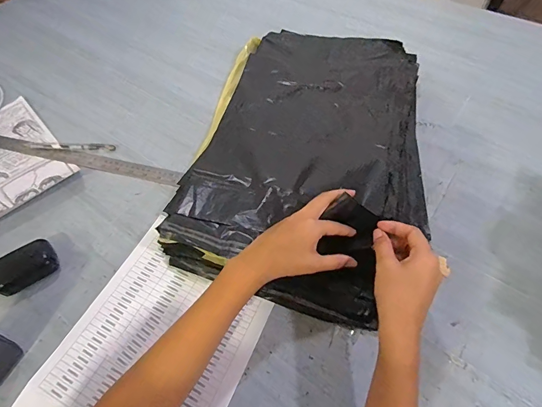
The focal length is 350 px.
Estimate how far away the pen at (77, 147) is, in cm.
63.0
